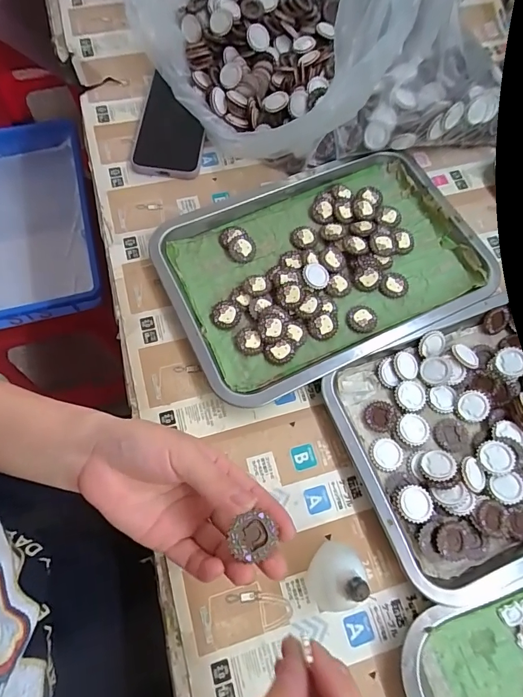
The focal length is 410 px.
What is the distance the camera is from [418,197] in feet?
1.490

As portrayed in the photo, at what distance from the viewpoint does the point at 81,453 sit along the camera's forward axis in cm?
24.8

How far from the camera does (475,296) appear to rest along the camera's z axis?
39.7 cm

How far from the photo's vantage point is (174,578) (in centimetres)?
31.6

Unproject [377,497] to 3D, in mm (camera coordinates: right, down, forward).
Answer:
(93, 120, 329)

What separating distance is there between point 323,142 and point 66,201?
50.9cm

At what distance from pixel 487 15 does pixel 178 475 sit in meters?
0.730

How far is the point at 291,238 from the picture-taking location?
17.13 inches

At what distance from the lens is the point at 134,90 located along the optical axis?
513 mm

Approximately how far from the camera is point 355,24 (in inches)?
13.23

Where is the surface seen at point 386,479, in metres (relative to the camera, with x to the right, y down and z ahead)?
(0.106, 0.111, 0.347)

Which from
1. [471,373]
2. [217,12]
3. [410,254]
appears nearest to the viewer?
[471,373]

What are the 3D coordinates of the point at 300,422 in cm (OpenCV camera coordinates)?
(3.5, 6.7, 36.8)

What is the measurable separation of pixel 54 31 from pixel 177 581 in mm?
661

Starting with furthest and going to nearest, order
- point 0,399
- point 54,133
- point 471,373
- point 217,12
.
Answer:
point 54,133 → point 217,12 → point 471,373 → point 0,399

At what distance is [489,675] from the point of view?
0.301 metres

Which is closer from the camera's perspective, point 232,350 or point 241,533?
point 241,533

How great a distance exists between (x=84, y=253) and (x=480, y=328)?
0.594 m

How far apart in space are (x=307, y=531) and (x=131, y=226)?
0.346 meters

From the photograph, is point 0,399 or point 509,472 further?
point 509,472

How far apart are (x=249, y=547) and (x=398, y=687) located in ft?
0.617

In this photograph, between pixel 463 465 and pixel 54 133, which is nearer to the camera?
pixel 463 465

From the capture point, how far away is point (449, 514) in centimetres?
33.6
